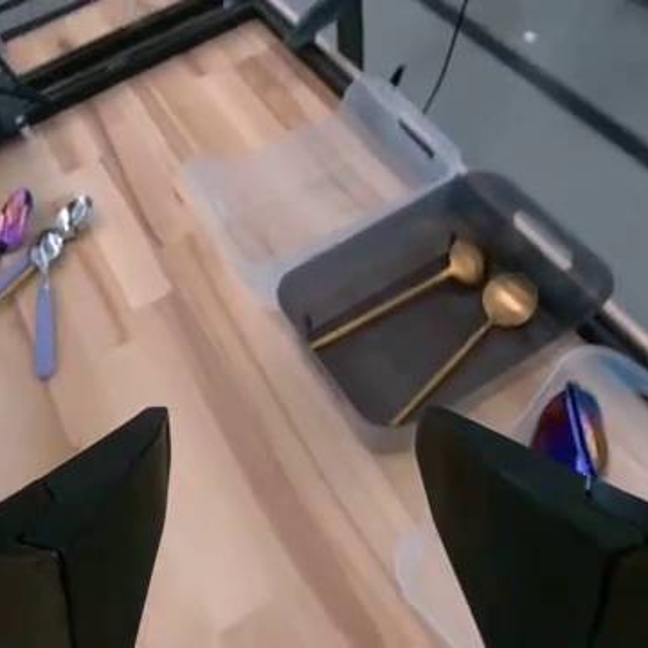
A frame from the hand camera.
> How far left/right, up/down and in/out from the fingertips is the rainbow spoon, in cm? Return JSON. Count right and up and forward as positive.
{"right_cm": 20.2, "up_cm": -14.2, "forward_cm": 23.4}
